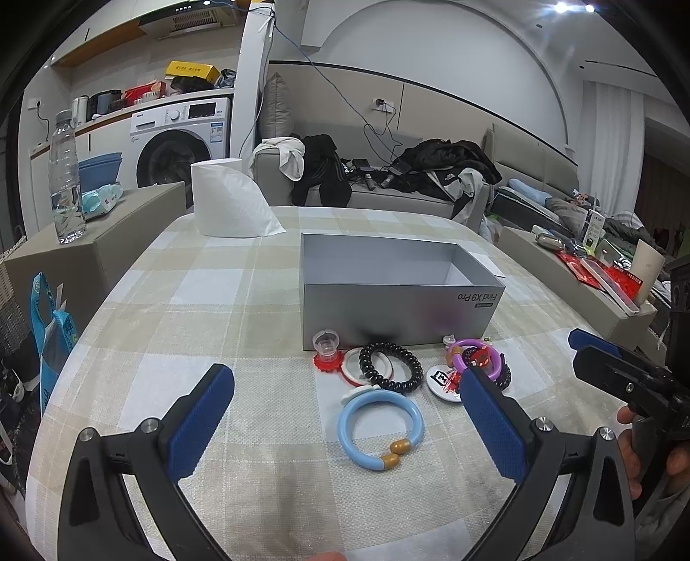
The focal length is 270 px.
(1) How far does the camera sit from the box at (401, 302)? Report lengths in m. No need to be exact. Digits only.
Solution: 0.20
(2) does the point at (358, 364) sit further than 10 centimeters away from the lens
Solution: yes
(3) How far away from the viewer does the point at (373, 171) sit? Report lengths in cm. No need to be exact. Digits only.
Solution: 129
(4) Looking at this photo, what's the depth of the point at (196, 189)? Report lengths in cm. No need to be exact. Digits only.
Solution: 35
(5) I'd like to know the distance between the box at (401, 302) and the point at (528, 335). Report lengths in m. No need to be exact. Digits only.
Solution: 0.19
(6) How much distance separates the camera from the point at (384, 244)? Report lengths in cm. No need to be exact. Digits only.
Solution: 27
